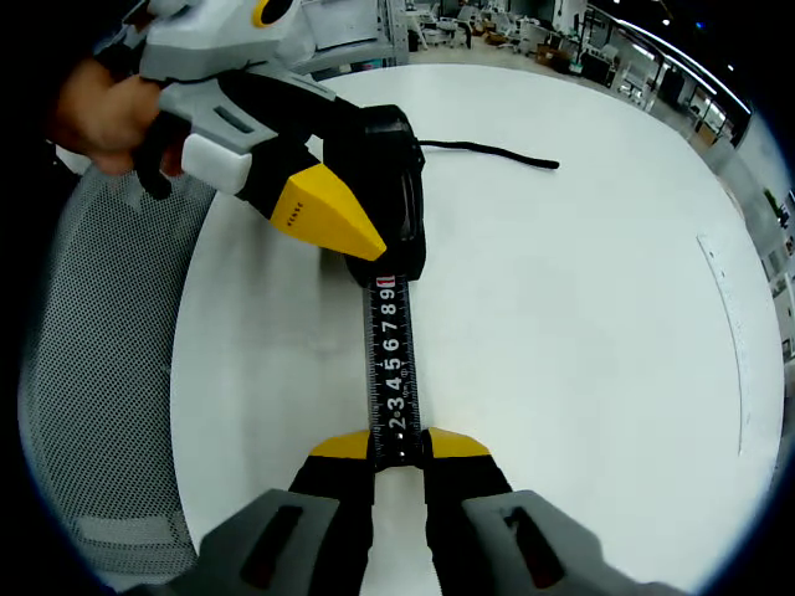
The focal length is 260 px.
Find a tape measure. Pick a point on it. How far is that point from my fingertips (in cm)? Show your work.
Where the fingertips would meet: at (409, 426), depth: about 12.5 cm
Tape measure: at (395, 427), depth: about 11.0 cm
Forward = object depth - fingertip depth = 11.0 - 12.5 = -1.5 cm
Right of the fingertips: about -0.7 cm
Down from the fingertips: about -0.7 cm
Straight-line distance = sqrt(forward^2 + right^2 + down^2) = sqrt((-1.5)^2 + (-0.7)^2 + (-0.7)^2) = 1.8 cm
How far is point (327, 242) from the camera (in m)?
0.10
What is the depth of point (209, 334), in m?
0.15
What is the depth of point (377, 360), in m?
0.12
